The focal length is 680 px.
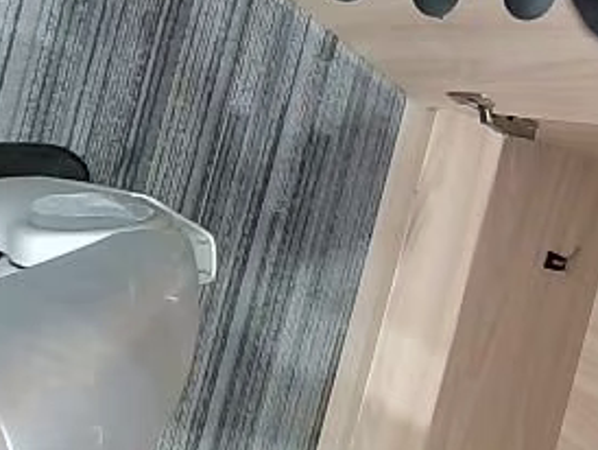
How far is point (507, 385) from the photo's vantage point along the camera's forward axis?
855 mm

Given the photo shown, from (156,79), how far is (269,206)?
17.1 centimetres

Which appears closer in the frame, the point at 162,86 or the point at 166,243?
the point at 166,243

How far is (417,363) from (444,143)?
0.255 m

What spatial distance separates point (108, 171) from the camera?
2.152ft

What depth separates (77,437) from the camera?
203mm

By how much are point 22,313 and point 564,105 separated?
0.457 m

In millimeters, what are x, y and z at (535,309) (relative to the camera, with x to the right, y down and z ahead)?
(302, 108, 850)

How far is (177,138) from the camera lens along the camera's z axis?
26.55 inches

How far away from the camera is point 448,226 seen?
2.496ft

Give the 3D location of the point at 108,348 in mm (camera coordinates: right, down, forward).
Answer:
(-62, 40, 238)

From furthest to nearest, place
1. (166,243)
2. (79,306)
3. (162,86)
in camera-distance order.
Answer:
(162,86) > (166,243) > (79,306)

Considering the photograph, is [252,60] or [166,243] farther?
[252,60]

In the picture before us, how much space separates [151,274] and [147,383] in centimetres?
6.3

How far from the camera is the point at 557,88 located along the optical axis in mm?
522

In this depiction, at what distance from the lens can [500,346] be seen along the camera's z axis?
83.5cm

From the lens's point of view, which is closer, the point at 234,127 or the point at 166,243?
the point at 166,243

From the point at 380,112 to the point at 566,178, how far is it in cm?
26.3

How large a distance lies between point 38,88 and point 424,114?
14.97 inches

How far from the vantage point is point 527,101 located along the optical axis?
58.0 cm

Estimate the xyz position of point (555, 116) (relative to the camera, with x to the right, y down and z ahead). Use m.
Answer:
(0.226, -0.096, 0.576)

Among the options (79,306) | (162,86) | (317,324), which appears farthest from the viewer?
(317,324)

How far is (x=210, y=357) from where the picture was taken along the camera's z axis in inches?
29.03
